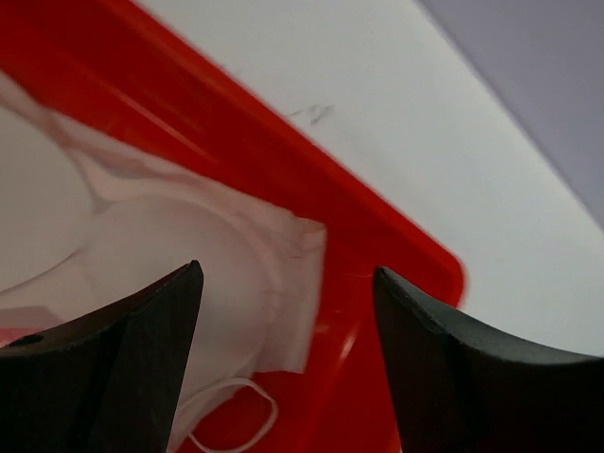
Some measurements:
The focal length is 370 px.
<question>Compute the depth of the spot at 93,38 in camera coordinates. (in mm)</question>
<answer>208 mm</answer>
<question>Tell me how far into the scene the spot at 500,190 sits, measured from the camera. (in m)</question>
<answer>0.390 m</answer>
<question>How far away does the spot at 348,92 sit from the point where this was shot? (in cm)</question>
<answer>31.9 cm</answer>
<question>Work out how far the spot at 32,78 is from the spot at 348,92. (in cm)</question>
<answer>22.6 cm</answer>
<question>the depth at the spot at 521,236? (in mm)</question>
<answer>399 mm</answer>
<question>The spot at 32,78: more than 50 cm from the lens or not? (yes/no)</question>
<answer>no</answer>
